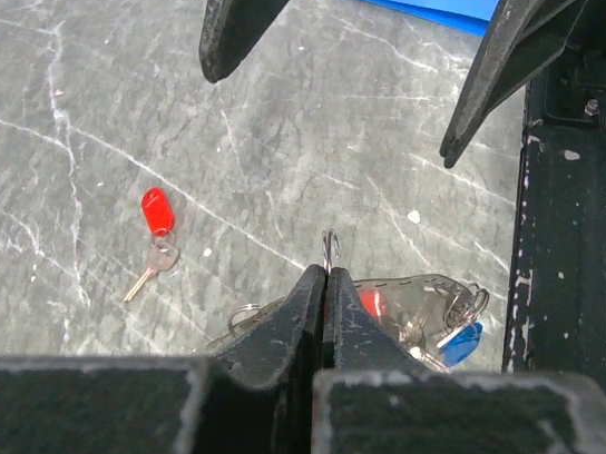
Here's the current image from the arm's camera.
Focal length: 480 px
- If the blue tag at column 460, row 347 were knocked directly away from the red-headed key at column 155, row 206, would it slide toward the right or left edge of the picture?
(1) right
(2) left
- 1
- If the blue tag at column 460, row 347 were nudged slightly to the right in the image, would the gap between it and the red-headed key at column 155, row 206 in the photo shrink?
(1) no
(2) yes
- 1
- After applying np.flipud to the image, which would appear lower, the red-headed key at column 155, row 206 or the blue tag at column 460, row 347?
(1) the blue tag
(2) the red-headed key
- 2
